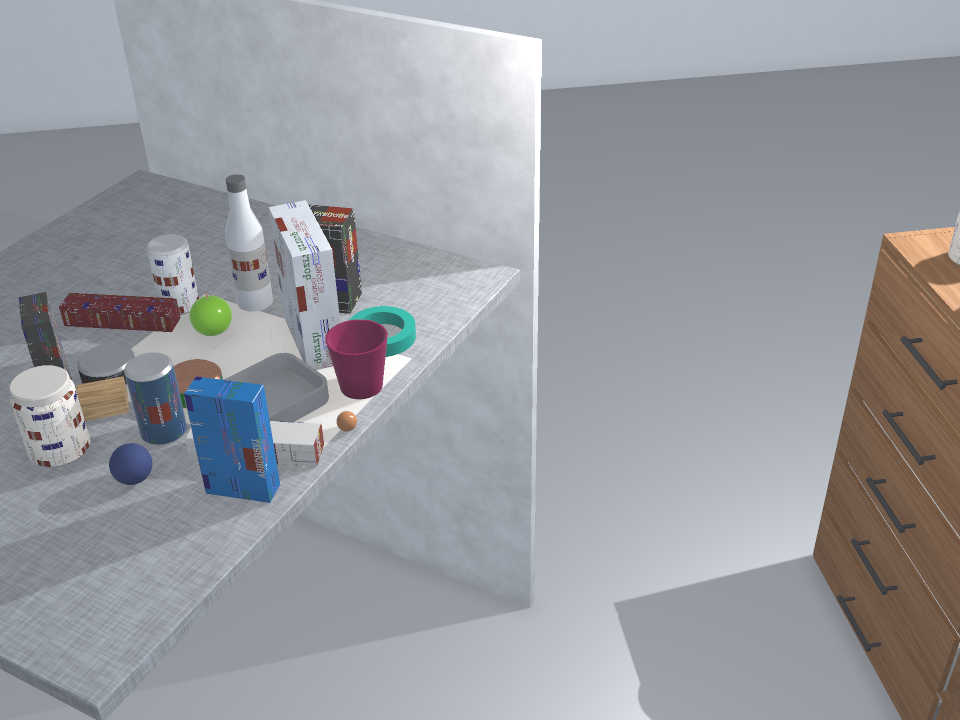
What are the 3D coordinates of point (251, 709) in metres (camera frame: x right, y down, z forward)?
(-0.473, 0.723, 2.328)

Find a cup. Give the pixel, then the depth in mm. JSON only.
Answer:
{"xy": [360, 367], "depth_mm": 1638}

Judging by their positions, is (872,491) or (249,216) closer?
(249,216)

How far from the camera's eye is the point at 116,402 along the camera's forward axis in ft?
5.420

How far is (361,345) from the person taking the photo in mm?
1710

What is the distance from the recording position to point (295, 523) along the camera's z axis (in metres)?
2.767

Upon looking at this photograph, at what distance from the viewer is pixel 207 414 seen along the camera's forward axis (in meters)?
1.435

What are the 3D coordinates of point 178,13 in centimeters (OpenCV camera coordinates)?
(-56.1, -64.4, 209.2)

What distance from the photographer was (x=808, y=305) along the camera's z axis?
350.3cm

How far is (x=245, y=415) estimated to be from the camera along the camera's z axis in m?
1.421

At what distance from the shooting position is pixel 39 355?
158.7 centimetres

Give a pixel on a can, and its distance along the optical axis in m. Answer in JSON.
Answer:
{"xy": [173, 270], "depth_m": 1.824}

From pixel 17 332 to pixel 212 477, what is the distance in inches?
22.34

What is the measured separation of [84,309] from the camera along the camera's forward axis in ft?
6.008

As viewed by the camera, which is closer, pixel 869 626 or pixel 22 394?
pixel 22 394

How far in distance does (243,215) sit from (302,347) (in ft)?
0.794

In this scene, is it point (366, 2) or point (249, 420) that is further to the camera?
point (366, 2)

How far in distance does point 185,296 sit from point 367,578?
39.33 inches

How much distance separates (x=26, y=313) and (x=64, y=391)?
14.0 centimetres
